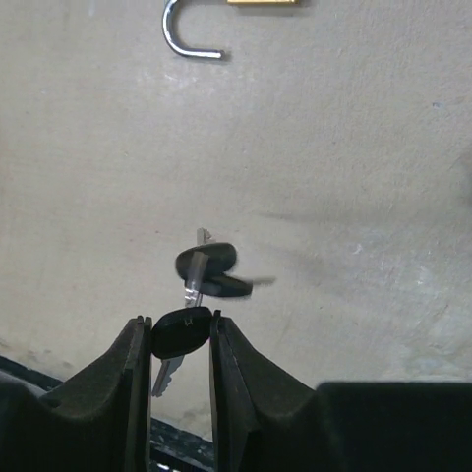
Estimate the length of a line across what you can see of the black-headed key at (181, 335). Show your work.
Actual size ~ 1.6 cm
Edges: (180, 310), (183, 355)
Size in the image = sqrt((183 - 180)**2 + (355 - 310)**2) = 45 px
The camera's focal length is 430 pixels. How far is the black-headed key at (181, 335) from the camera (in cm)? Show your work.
Distance = focal length * actual size / size in the image = 430 * 1.6 / 45 = 15.3 cm
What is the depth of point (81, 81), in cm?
23.8
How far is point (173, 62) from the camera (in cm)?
21.3
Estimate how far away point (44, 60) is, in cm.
24.4
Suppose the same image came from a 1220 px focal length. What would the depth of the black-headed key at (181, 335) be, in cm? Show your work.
Distance = focal length * actual size / size in the image = 1220 * 1.6 / 45 = 43.4 cm
